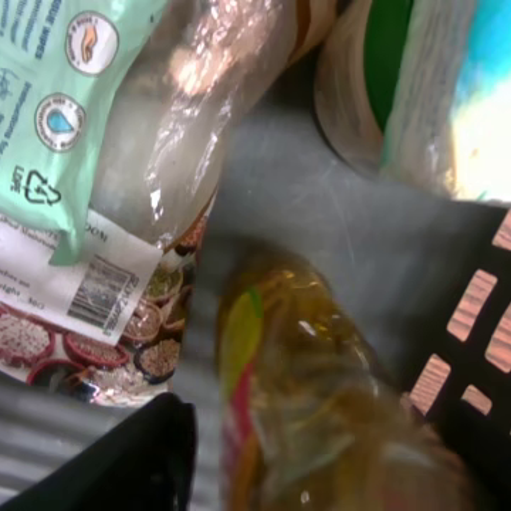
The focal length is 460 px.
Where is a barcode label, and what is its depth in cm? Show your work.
Pixel: (105, 281)
Edge pixels: (82, 285), (117, 303)
Size in the image = √((117 - 82)² + (303 - 285)²) = 39 px
Actual size ≈ 1.2 cm
Depth = focal length × actual size / size in the image = 460 × 1.2 / 39 = 14.2 cm
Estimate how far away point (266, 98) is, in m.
0.16
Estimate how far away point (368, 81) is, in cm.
10.7
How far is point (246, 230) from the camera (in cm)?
17.1
